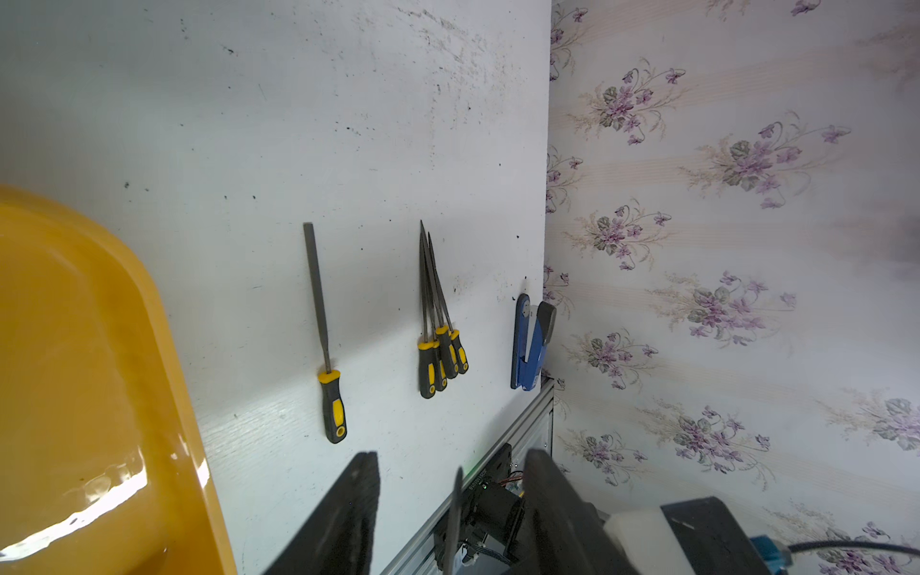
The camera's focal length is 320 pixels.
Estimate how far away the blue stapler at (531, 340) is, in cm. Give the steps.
Real span ≈ 13.9 cm
Edges: (524, 389), (536, 306)
Span in the image = √((536 − 524)² + (389 − 306)²) = 84 px
Distance from the camera = focal length × real span / span in the image = 320 × 13.9 / 84 = 53.0 cm
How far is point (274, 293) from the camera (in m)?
0.239
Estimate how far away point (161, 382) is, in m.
0.151
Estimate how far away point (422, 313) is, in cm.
36.9
